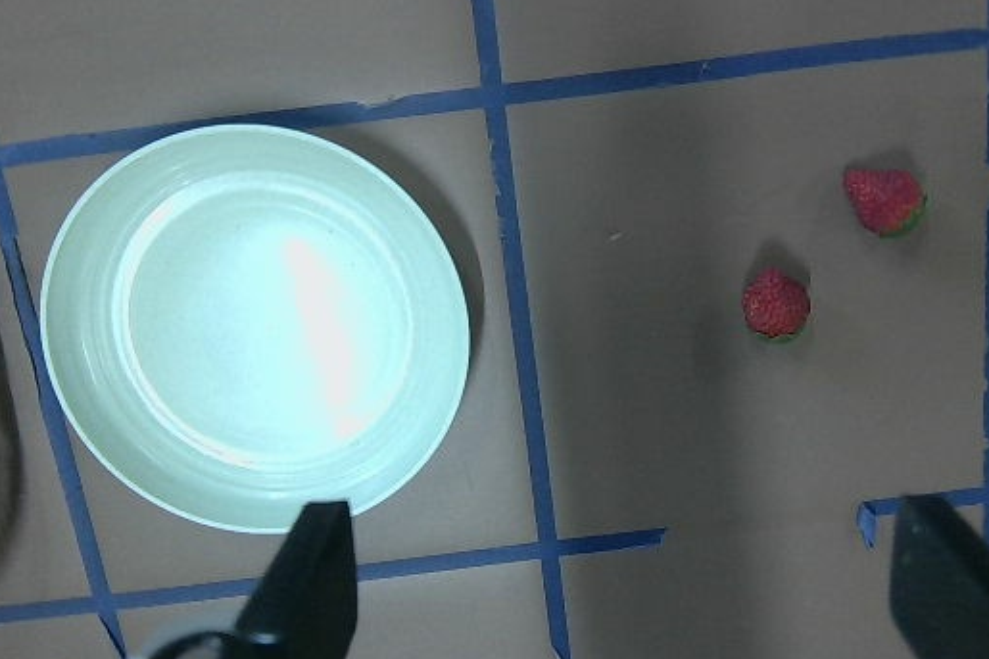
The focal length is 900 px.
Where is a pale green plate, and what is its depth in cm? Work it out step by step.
Position in the image: (258, 316)
Endpoints: (53, 378), (456, 274)
Apparent size = sqrt((456 - 53)^2 + (378 - 274)^2) = 416 px
Actual size ≈ 19.7 cm
Distance from the camera = focal length * actual size / apparent size = 900 * 19.7 / 416 = 42.6 cm
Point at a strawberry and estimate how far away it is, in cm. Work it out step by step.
Position in the image: (890, 200)
Endpoints: (851, 202), (924, 202)
Apparent size = 924 - 851 = 73 px
Actual size ≈ 3.2 cm
Distance from the camera = focal length * actual size / apparent size = 900 * 3.2 / 73 = 39.5 cm
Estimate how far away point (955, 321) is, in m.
0.46
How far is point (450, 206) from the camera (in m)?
0.43
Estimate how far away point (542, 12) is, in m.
0.41
